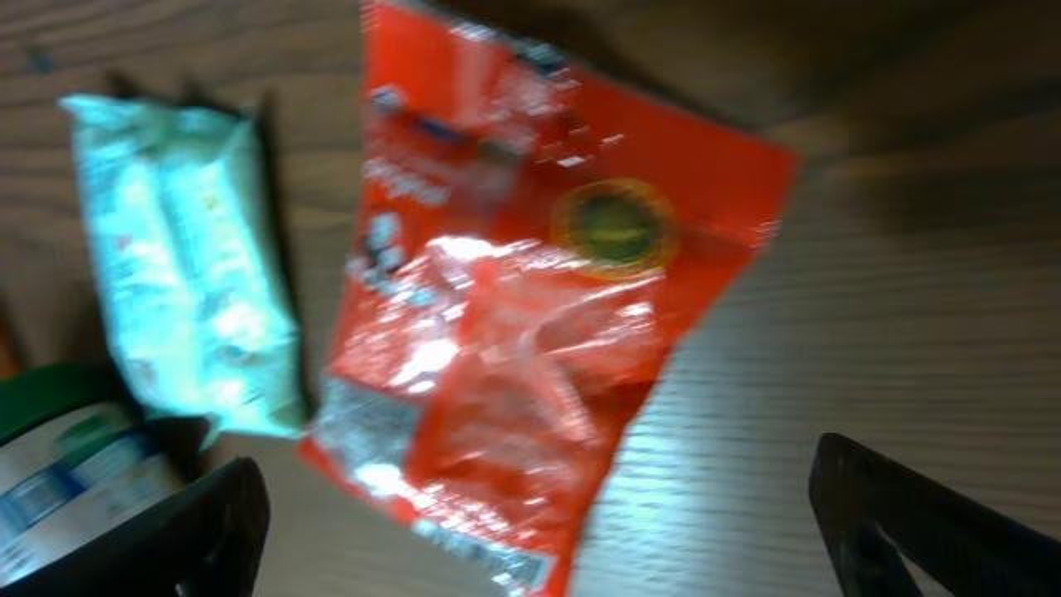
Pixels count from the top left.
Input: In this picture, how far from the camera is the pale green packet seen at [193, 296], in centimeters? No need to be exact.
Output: 20 centimeters
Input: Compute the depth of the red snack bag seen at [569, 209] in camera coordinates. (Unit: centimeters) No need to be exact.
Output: 13 centimeters
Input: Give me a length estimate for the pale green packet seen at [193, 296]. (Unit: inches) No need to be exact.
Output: 5 inches
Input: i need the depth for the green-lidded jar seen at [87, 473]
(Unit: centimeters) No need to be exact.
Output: 22 centimeters
